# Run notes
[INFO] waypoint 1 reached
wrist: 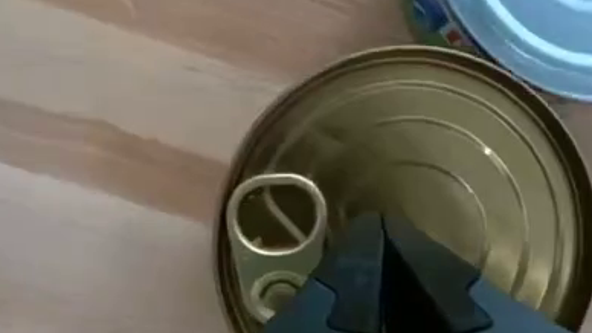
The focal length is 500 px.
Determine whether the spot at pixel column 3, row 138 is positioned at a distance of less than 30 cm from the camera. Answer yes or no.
Yes
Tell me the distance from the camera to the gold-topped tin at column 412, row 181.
10.7 cm
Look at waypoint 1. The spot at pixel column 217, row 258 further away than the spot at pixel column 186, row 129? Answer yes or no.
No
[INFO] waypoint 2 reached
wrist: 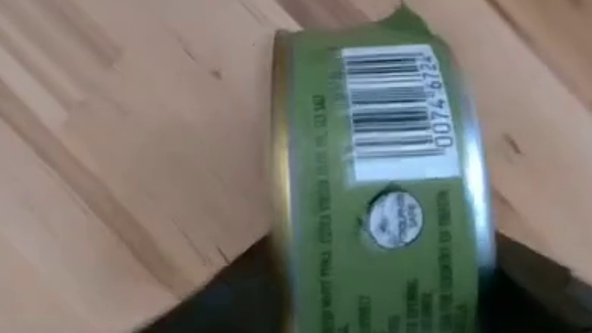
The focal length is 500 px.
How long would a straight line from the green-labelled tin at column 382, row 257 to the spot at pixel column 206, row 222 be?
10.6 cm
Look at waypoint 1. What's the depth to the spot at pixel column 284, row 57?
13.8 cm
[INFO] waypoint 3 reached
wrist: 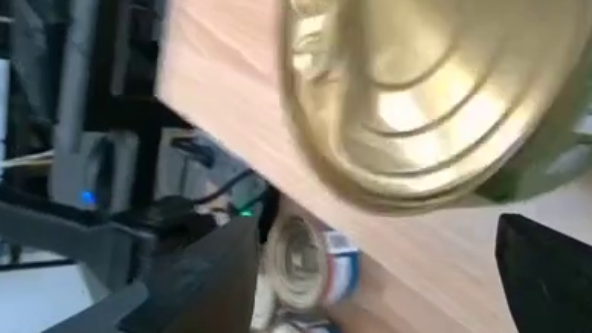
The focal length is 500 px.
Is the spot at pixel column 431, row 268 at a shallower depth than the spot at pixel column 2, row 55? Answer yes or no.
Yes
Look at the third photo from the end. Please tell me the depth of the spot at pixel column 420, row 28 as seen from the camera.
12.8 cm
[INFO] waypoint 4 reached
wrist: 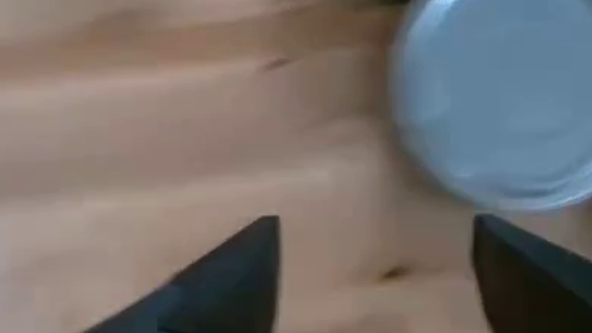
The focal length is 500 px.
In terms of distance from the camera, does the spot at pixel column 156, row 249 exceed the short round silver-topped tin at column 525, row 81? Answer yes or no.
Yes
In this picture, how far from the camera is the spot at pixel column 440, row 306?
18.2 cm
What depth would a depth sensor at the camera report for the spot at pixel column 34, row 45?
18.9 cm
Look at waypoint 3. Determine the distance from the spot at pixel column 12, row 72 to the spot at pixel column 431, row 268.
310.1 cm
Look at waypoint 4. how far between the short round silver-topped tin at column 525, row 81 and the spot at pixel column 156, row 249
14.1 cm
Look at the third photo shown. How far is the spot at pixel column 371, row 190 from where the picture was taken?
10.9 cm
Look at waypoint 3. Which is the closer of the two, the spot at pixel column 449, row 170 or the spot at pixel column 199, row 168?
The spot at pixel column 449, row 170
